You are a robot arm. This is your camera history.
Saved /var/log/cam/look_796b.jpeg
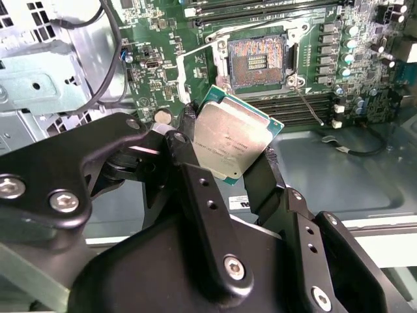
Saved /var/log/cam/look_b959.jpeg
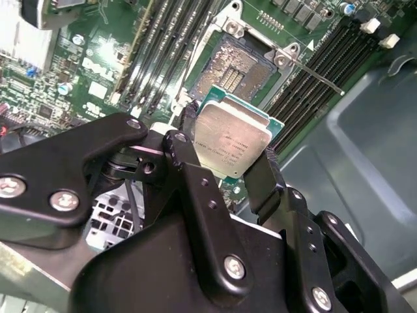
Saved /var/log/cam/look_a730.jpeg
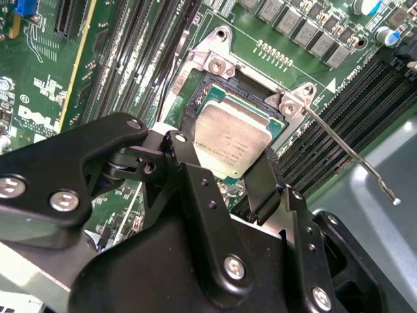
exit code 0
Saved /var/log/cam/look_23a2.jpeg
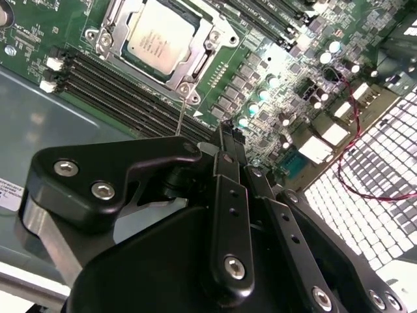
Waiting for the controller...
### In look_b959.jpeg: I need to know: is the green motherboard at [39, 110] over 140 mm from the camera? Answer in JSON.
{"result": true}

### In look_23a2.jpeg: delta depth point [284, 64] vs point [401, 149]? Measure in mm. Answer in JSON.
{"result_mm": 46}

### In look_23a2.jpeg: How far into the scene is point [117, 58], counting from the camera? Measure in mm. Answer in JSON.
{"result_mm": 204}

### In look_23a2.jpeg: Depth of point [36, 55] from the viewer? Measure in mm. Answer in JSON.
{"result_mm": 207}

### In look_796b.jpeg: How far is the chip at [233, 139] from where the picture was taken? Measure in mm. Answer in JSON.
{"result_mm": 144}

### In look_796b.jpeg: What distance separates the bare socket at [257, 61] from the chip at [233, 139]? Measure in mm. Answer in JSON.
{"result_mm": 159}

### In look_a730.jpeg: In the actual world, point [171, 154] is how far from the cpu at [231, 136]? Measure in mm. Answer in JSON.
{"result_mm": 50}

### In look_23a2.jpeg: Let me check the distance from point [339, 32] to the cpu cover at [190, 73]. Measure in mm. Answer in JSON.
{"result_mm": 116}

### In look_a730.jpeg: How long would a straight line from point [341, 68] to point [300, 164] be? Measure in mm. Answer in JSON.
{"result_mm": 63}

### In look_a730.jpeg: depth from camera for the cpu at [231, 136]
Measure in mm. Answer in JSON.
{"result_mm": 144}

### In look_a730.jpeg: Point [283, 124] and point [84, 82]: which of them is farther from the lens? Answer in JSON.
{"result": "point [283, 124]"}

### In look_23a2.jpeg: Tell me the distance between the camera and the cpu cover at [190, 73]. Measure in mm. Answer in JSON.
{"result_mm": 204}

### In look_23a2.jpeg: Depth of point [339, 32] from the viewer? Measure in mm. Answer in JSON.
{"result_mm": 191}

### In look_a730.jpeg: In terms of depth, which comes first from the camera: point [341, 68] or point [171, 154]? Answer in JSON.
{"result": "point [171, 154]"}

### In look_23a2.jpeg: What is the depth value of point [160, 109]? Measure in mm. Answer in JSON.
{"result_mm": 225}

